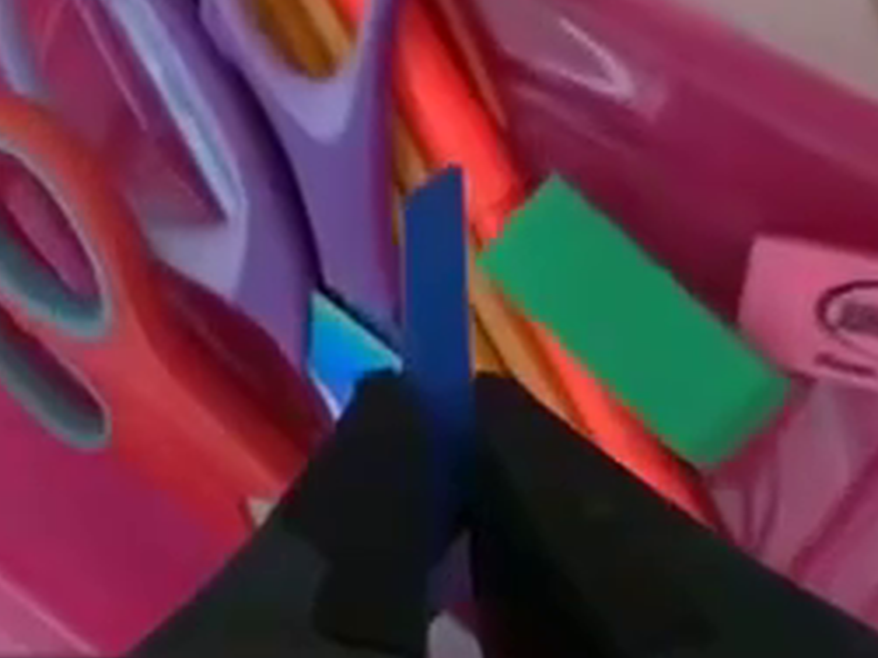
For someone behind the camera facing the same way, is the green eraser on their right-hand side?
Yes
If one sentence says the green eraser is not left of centre and another says the green eraser is not right of centre, which sentence is correct, the second or the first?
The first
